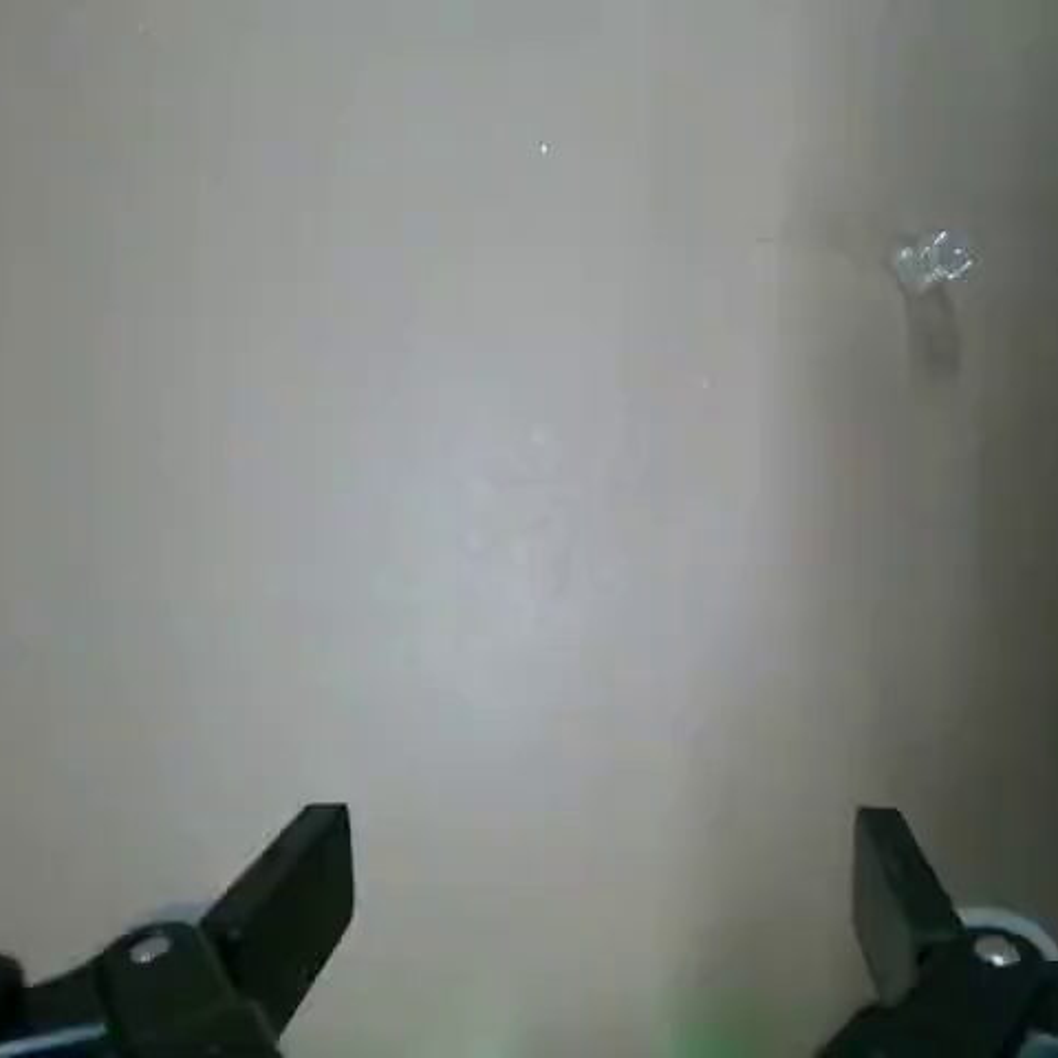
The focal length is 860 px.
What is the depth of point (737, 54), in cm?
50.7
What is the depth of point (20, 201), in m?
0.548
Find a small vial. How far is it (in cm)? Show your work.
Location: (926, 263)
Endpoints: (898, 275), (967, 246)
Size in the image = sqrt((967 - 898)^2 + (275 - 246)^2) = 75 px
True size: about 4.5 cm
Depth = focal length * true size / size in the image = 860 * 4.5 / 75 = 51.6 cm
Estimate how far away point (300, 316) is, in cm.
55.6
